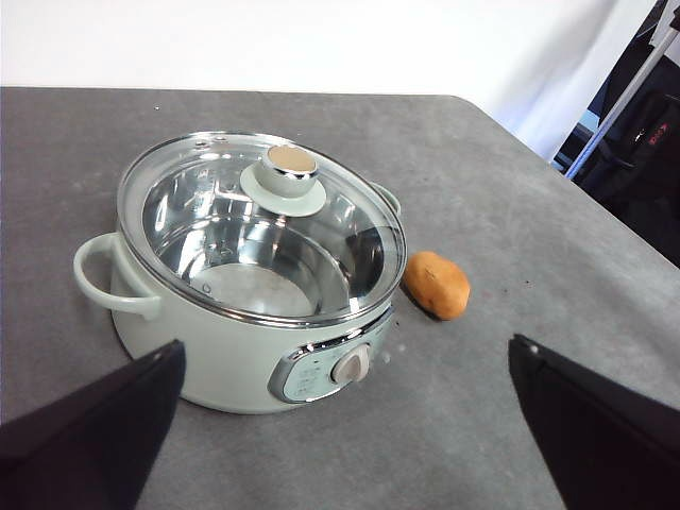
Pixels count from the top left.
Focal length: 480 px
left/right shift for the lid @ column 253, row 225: 9.7 centimeters to the left.
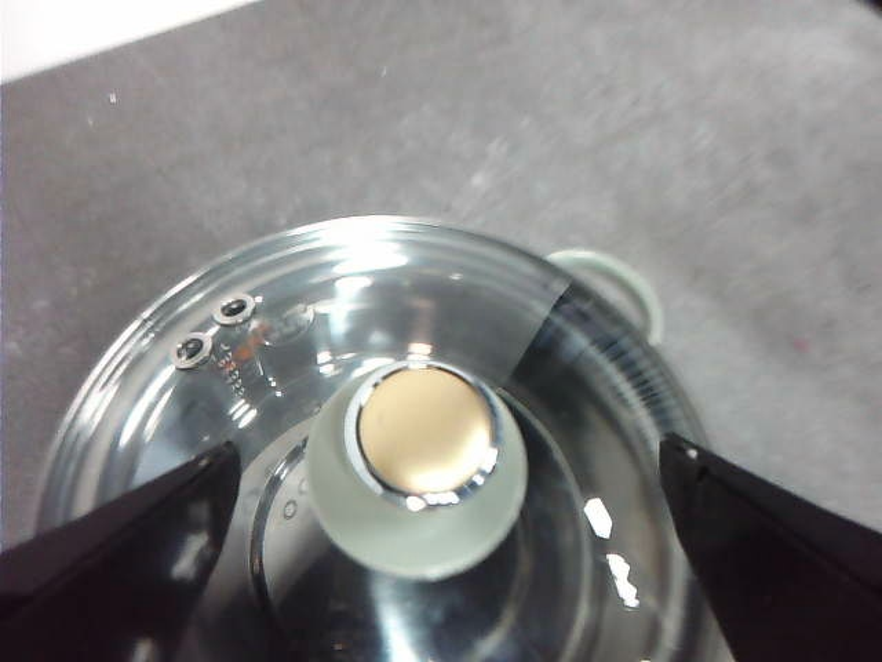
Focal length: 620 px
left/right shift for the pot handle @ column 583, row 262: 6.8 centimeters to the right.
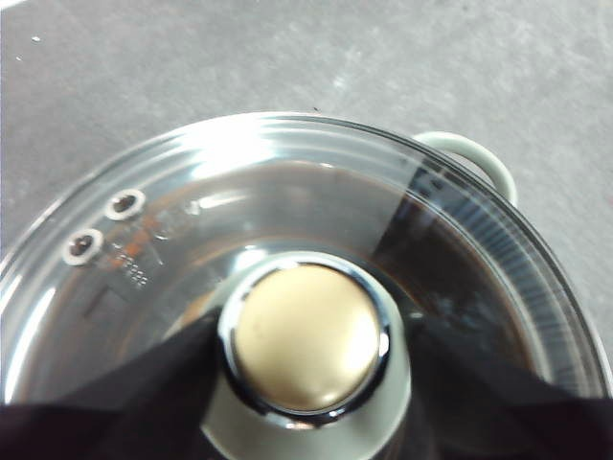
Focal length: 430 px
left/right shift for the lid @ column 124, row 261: 8.6 centimeters to the left.
